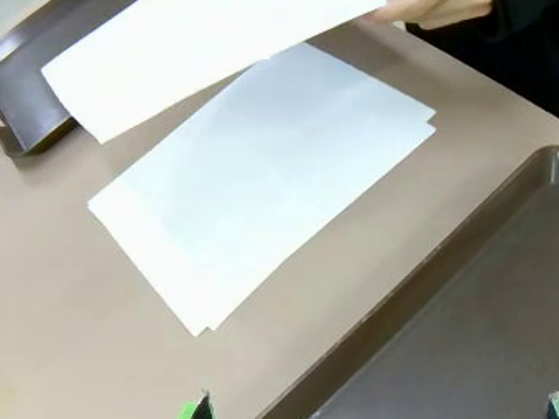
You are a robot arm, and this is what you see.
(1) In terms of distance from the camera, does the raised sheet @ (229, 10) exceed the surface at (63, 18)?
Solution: No.
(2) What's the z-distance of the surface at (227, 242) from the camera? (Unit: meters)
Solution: 0.537
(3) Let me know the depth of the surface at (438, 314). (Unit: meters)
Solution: 0.444
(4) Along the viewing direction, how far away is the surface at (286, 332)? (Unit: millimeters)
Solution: 474
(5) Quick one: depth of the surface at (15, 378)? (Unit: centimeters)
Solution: 51.0
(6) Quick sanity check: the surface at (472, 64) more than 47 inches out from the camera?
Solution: No.
